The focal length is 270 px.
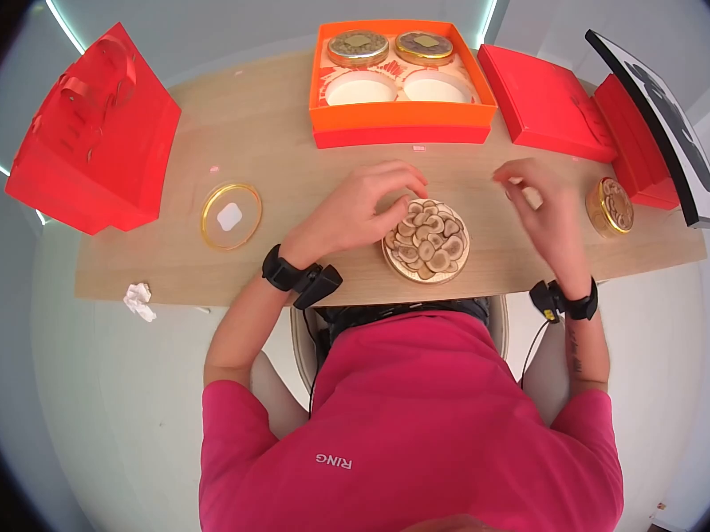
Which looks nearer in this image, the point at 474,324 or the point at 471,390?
the point at 471,390

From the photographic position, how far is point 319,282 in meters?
0.327

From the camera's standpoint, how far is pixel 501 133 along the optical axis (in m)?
0.421

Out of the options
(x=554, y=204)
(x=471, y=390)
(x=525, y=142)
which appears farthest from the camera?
(x=525, y=142)

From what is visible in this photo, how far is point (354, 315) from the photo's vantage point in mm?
521

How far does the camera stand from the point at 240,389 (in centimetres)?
31.4

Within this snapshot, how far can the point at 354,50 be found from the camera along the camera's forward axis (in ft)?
1.260

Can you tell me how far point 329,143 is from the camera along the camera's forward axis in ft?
1.337

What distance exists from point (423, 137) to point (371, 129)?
8.5 centimetres

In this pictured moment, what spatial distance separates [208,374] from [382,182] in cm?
34.5

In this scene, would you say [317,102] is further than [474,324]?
No

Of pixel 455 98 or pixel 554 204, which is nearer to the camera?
pixel 554 204

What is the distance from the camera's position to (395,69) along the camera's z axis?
395mm

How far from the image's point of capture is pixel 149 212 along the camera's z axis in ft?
1.318

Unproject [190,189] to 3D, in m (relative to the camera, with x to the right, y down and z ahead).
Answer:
(-0.320, -0.144, 0.442)

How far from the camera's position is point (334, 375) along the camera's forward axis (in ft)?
1.280

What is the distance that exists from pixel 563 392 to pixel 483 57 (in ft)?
2.318

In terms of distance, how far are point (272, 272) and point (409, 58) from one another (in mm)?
448

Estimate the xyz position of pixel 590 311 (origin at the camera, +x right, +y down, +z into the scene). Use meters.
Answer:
(0.289, 0.060, 0.239)

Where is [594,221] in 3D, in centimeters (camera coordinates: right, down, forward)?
(45.5, -8.2, 36.4)

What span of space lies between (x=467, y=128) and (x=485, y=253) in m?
0.207

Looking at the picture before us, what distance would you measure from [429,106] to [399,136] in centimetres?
7.2

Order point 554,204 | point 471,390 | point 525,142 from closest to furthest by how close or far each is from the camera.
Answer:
point 554,204 < point 471,390 < point 525,142
